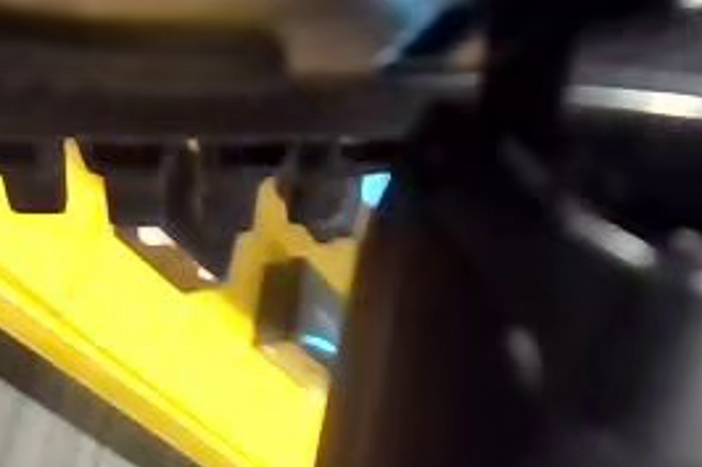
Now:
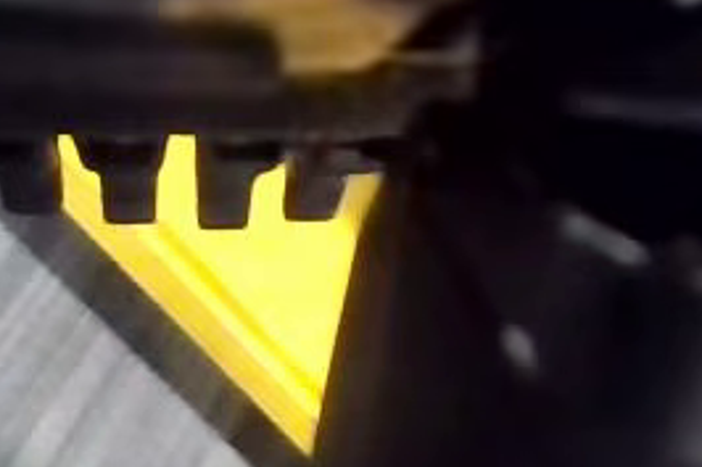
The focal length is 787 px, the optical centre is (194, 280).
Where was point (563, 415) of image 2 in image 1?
on the gripper
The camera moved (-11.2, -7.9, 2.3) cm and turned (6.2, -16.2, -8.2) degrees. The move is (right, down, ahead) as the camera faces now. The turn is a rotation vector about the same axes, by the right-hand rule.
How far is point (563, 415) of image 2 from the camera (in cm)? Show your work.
Match in image 1: it moves with the camera, so can't triangulate
Estimated depth ≈ 4.5 cm
